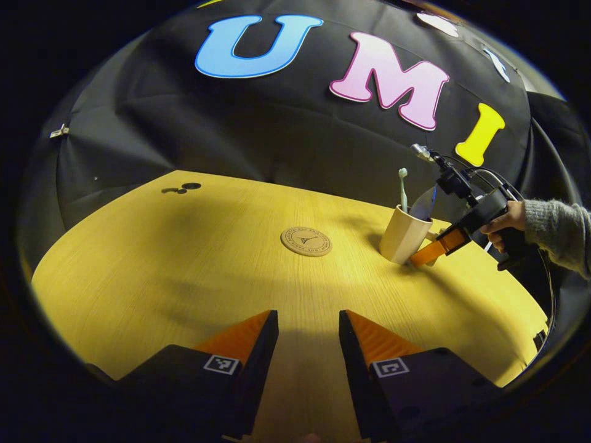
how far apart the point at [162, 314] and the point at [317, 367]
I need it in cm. 15.9 cm
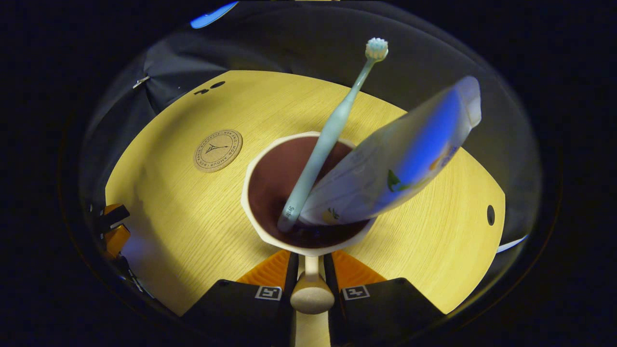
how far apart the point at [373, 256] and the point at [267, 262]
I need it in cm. 10.5 cm
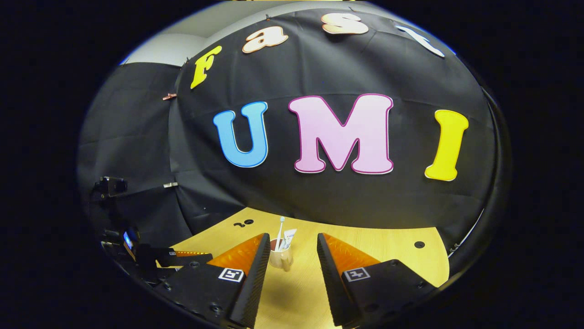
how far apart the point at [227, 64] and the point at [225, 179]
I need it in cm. 73.2 cm
